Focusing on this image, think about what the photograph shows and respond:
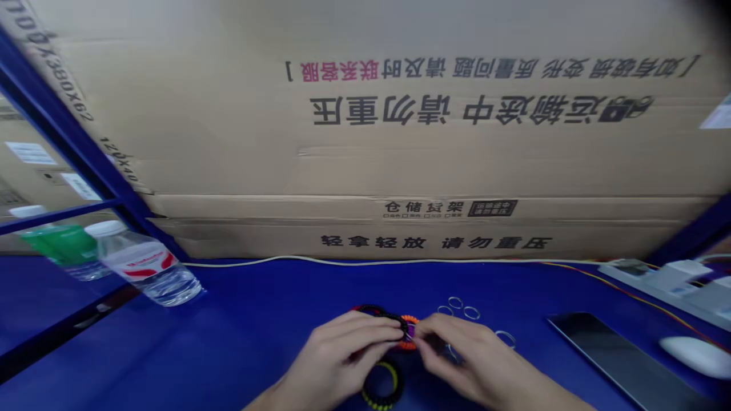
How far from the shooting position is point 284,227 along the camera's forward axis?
1.216ft

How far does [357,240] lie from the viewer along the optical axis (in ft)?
1.319

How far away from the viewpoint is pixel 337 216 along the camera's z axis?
0.345 metres

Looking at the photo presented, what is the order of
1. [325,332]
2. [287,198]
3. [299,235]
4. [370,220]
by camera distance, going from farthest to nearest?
[299,235] → [370,220] → [287,198] → [325,332]

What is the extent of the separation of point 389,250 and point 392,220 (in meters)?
0.118

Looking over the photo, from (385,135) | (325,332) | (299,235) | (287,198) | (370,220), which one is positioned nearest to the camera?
(325,332)

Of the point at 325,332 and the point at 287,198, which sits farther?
the point at 287,198

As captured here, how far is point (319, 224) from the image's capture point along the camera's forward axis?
366mm

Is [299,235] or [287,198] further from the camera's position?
[299,235]

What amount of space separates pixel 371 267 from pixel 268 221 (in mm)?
276

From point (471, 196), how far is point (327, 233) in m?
0.297

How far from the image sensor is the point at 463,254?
422mm

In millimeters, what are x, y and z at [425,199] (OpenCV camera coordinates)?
(109, -16, 321)

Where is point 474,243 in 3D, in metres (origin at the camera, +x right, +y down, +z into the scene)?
(0.247, 0.108, 0.403)

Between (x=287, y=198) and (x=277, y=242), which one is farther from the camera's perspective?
(x=277, y=242)

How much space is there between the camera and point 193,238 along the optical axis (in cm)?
40.8

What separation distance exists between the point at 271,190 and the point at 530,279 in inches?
24.97

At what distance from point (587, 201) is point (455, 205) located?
0.797ft

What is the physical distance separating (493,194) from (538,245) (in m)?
0.237

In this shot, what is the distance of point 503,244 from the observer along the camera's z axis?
0.405 m

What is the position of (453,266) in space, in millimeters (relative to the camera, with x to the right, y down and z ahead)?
(218, 193, 440)

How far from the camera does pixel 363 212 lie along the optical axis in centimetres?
33.8

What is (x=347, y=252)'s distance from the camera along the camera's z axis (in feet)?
1.385
